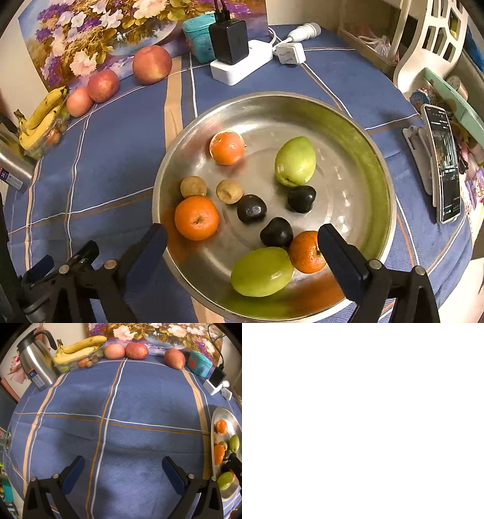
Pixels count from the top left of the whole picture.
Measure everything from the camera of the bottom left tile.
Question: Am I right that the surface at (197, 470) is closer to the camera than the surface at (110, 391), or not? Answer yes or no.
Answer: Yes

Question: Please determine how far apart the surface at (142, 357) and the surface at (61, 459) are.
Answer: 36.1 cm

Question: Say which is nearer to the lens: the surface at (197, 462) or the surface at (142, 357).
Answer: The surface at (197, 462)

Question: Please report the distance between the lens and the surface at (122, 418).
Answer: 16.4 cm

Question: What is the distance between the surface at (110, 391) and the surface at (163, 448), measured point to point?
Answer: 15.7 cm

